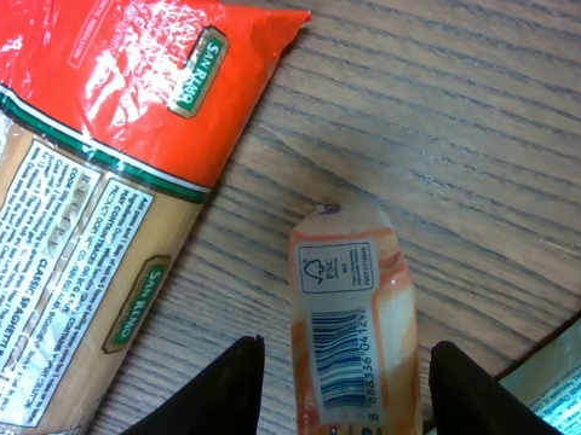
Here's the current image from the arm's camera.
(1) Needed: the hand-frame displacement taking the fingertips to the small barcode located at column 335, row 336. Use cm. Roughly is fine. Digits only. Use signs: + is left and up and forward.
Solution: (0, 1, 0)
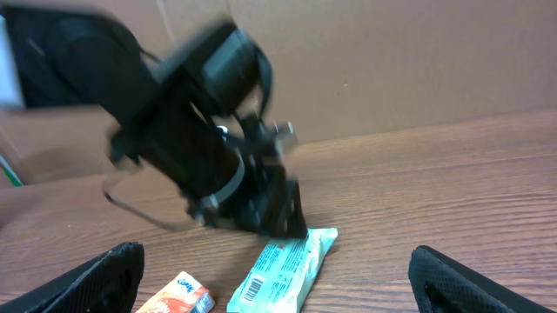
(2) Needed: the hand-frame displacement taking the fingertips to the pale green packet located at column 273, row 289. Use cm. Roughly is fine. Digits only. Use signs: + is left and up and forward.
Solution: (0, -17, 13)
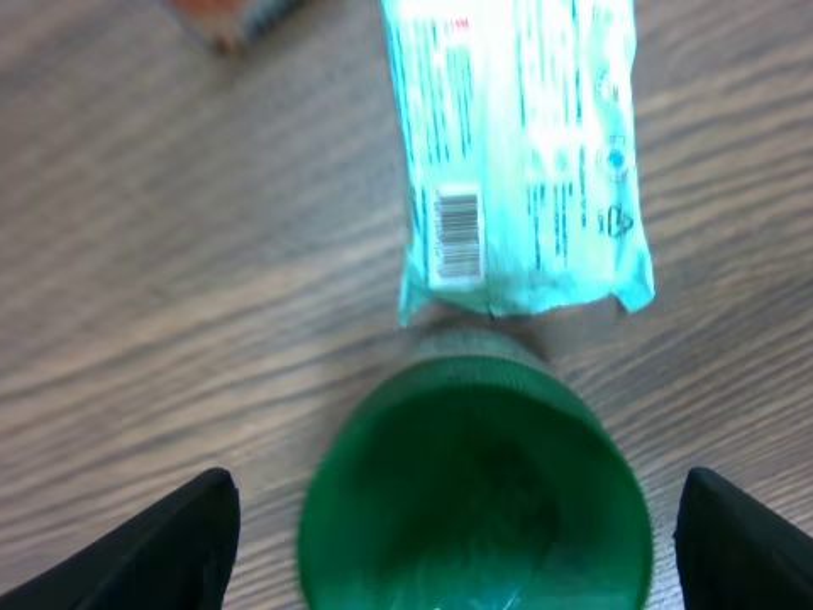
(3) Needed: the hand-frame displacement taking the fingertips to the pale green packet located at column 512, row 66. Use cm. Roughly is fine. Digits only. Count left and up and forward as positive.
Solution: (-2, 7, 9)
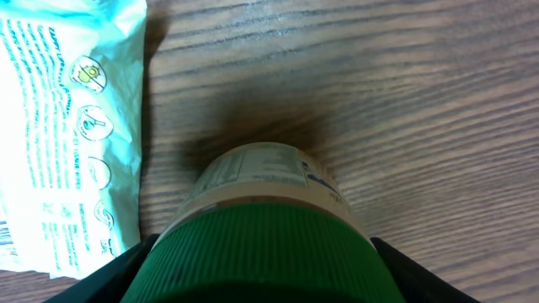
(4) Needed: the hand-frame displacement taking the fingertips to the teal packet located at column 72, row 41. Use cm. Roughly is fine. Digits only. Positive means left and up and forward.
Solution: (6, 7, 2)
